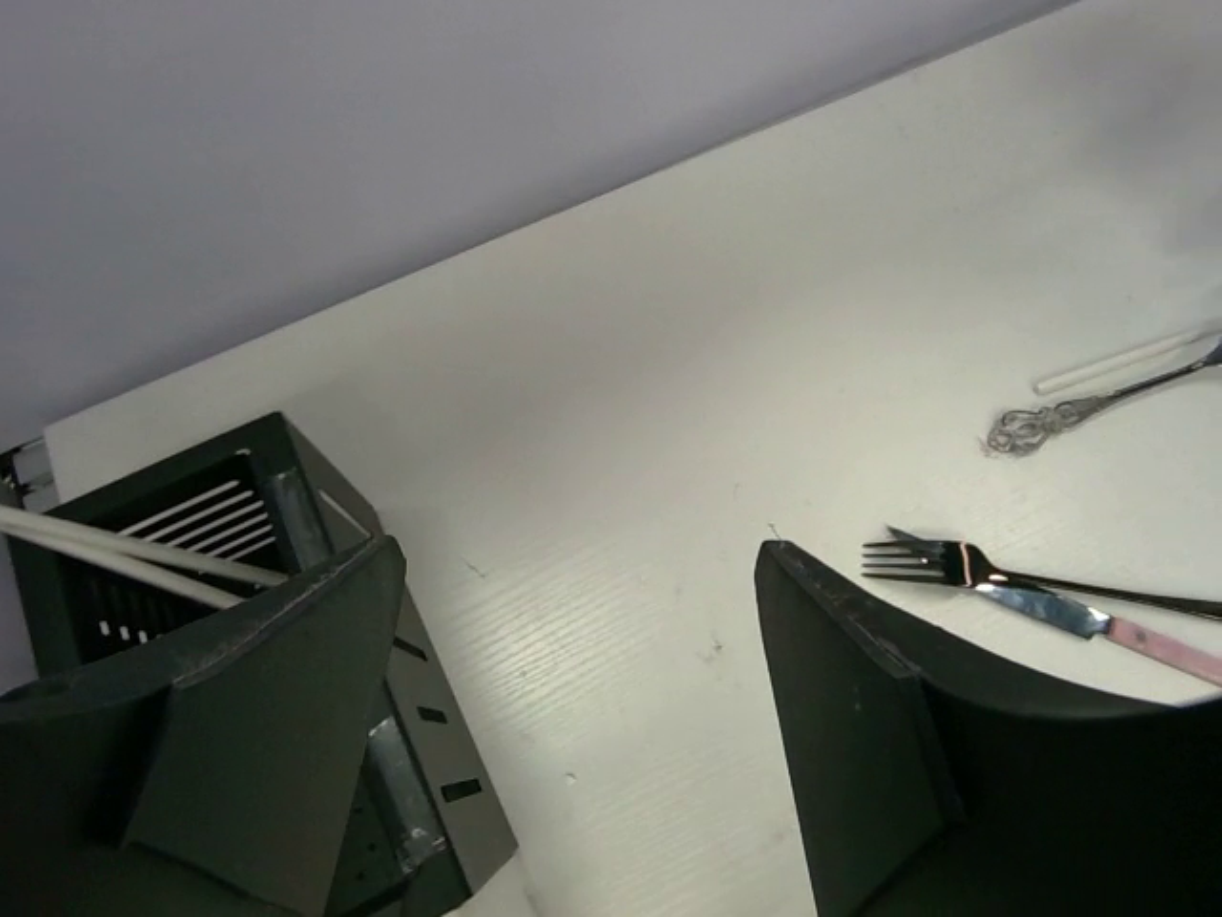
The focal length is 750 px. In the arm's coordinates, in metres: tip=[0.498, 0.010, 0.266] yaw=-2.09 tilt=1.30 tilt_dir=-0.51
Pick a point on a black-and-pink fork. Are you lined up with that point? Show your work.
Black-and-pink fork: at (959, 562)
Where the gripper would land if it went straight down: (597, 701)
Offset right in the picture ≈ 0.186 m
Offset up in the picture ≈ 0.067 m
Picture right, in the arm's axes = (cos(yaw), sin(yaw)) = (cos(-2.09), sin(-2.09)) = (-0.496, -0.868)
Picture up, in the arm's axes = (-sin(yaw), cos(yaw)) = (0.868, -0.496)
Move = offset right × picture right + offset up × picture up = 0.186 × (-0.496, -0.868) + 0.067 × (0.868, -0.496) = (-0.034, -0.195) m
Goal = tip + move = (0.498, 0.010) + (-0.034, -0.195) = (0.464, -0.185) m
Distance to move = √((-0.034)² + (-0.195)²) = 0.198 m
Lined up (within 0.02 m)? 0.198 ≥ 0.02, so no
